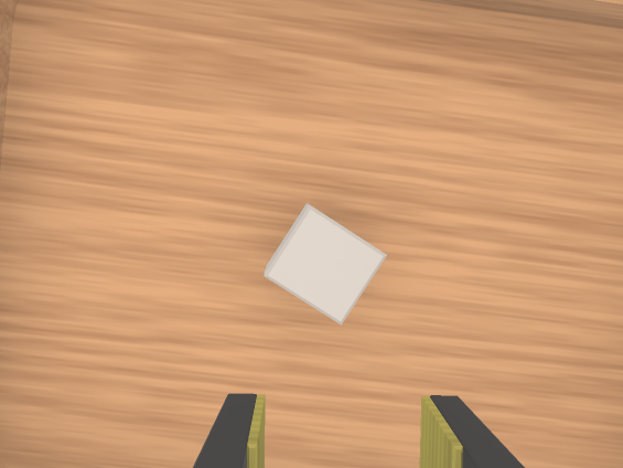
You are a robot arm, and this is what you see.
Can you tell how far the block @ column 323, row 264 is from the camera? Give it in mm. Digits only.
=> 167
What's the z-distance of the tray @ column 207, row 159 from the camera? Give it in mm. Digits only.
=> 188
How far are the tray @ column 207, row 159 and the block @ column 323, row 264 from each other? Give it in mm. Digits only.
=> 65
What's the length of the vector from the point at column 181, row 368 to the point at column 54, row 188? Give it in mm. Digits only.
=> 89
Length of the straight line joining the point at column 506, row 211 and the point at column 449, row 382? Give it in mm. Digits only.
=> 76
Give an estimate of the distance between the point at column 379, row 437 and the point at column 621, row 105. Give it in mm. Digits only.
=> 170
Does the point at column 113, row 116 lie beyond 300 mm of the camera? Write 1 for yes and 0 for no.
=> 0
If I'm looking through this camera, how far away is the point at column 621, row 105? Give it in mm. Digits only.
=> 195
